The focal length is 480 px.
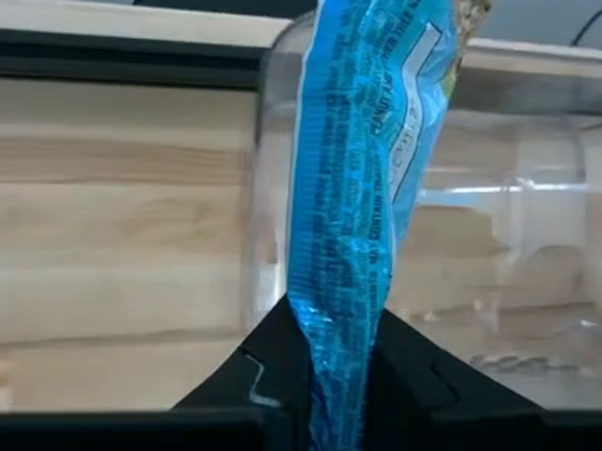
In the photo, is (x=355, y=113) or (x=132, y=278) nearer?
(x=355, y=113)

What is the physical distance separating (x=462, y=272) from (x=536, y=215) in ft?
0.215

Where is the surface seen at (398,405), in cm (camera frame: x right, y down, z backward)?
(1.3, 2.4, -6.3)

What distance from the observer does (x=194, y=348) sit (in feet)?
0.889

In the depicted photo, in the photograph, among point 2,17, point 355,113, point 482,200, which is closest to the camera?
point 355,113

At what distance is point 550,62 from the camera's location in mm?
306

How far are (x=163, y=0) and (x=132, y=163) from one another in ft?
0.304

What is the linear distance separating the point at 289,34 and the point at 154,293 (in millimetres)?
166

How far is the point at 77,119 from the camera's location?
0.252m

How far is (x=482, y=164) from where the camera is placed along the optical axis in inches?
12.25

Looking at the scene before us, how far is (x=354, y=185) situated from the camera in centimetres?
8.0

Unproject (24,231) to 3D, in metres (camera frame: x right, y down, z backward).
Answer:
(-0.147, 0.003, -0.247)

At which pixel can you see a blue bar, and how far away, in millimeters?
(367,178), 80 millimeters

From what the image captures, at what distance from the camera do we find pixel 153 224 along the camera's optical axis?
0.263 meters

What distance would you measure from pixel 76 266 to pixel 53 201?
37mm

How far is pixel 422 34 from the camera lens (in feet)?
0.284

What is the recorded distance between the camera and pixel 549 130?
0.322 metres

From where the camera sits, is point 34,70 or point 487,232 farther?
point 487,232
